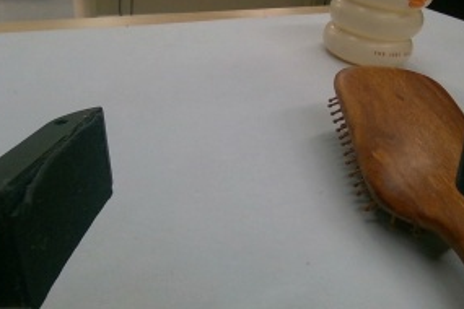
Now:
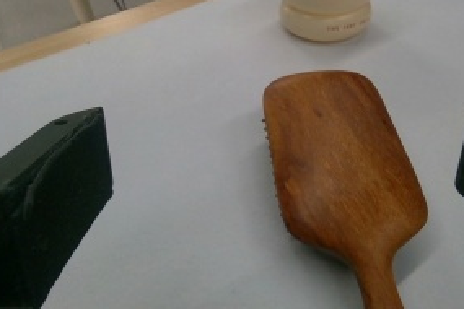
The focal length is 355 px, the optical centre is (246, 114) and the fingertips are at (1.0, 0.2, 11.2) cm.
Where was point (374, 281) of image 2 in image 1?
out of view
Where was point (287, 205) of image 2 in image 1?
[376, 173]
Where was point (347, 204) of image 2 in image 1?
[447, 178]
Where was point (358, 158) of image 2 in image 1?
[449, 141]
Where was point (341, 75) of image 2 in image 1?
[414, 73]
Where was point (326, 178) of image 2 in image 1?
[419, 151]
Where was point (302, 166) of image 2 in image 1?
[390, 139]
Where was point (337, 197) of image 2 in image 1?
[435, 170]
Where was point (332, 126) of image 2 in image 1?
[417, 109]
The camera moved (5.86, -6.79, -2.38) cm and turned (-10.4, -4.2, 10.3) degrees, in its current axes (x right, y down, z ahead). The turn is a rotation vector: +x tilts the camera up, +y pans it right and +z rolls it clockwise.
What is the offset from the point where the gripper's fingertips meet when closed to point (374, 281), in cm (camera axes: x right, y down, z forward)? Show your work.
In image 1: out of view, so can't triangulate
Depth: about 17.2 cm
Right of the camera = (x - centre x) * depth / focal length = (374 - 246) * 17.2 / 355 = 6.2 cm
Down from the camera = (y - centre y) * depth / focal length = (281 - 114) * 17.2 / 355 = 8.1 cm
From the fingertips = (right, down, depth) - fingertips = (6.2, 8.1, 17.2) - (1.0, 0.2, 11.2) = (5.2, 7.9, 6.0) cm
Between the fingers? no
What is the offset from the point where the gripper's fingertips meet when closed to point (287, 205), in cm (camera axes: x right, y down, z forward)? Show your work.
In image 1: (376, 173)
Lens distortion: small
Corrected for the turn = (376, 173) rotated by (10.4, 4.2, -10.3) degrees = (408, 82)
Parallax in y = 82 - 205 = -123 px
Pixels from centre = 82 - 114 = -32 px
Depth = (focal length * move down - pixels from centre * move ahead) / parallax = (355 * (-6.79) - (-32) * (-2.38)) / (-123) = (-2410.45 - 76.16) / (-123) = -2486.61 / (-123) = 20.2 cm
Right of the camera = (x - centre x) * depth / focal length = (287 - 246) * 20.2 / 355 = 2.3 cm
Down from the camera = (y - centre y) * depth / focal length = (205 - 114) * 20.2 / 355 = 5.2 cm
From the fingertips = (right, down, depth) - fingertips = (2.3, 5.2, 20.2) - (1.0, 0.2, 11.2) = (1.3, 5.0, 9.0) cm
Between the fingers? no
